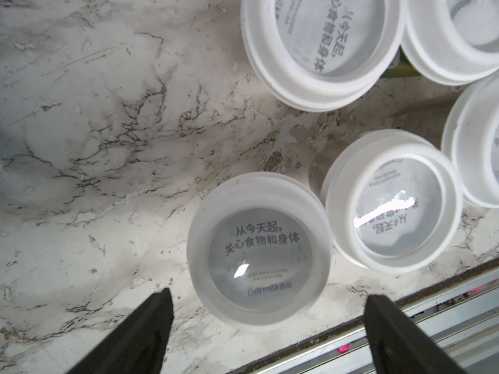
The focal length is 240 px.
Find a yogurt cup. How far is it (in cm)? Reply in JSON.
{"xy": [323, 5], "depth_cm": 9.7}
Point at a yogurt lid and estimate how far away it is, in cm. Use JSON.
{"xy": [260, 230], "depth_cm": 9.9}
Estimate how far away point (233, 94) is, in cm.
17.0
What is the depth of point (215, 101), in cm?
16.9
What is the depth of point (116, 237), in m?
0.17
